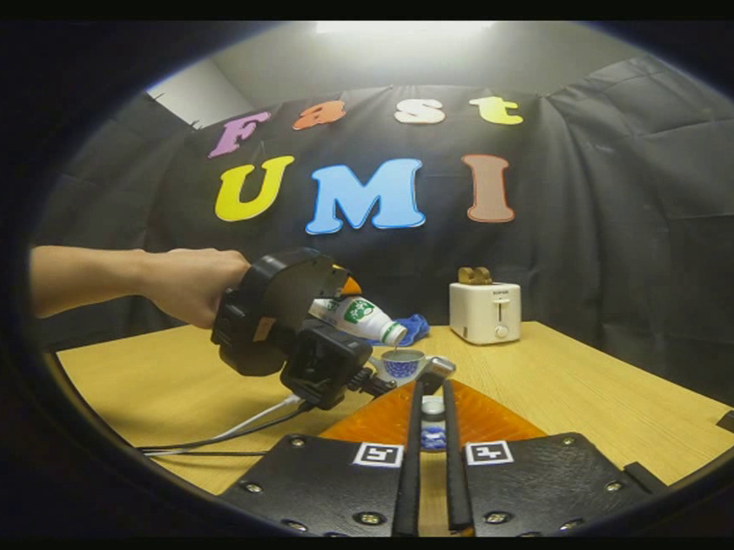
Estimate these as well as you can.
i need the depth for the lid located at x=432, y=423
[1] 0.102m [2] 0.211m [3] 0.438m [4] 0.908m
1
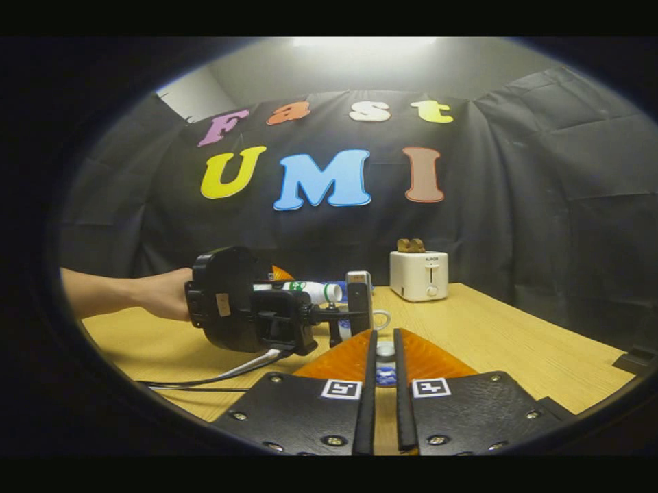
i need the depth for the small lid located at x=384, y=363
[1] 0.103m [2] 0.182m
1
